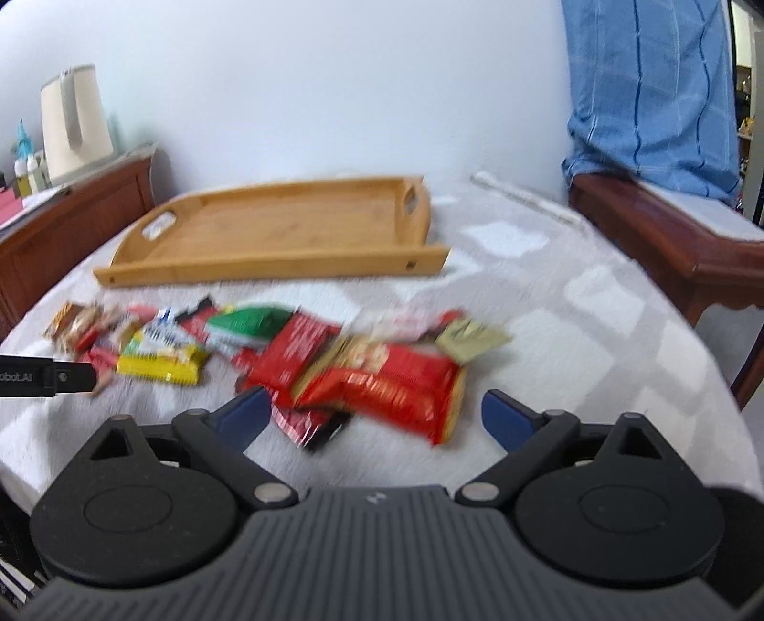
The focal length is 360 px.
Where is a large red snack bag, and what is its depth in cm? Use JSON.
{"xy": [407, 387], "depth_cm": 18.1}
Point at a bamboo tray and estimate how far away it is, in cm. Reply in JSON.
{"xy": [348, 227], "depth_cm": 38.4}
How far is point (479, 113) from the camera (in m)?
0.632
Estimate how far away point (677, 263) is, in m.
0.311
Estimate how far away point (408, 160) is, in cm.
70.9
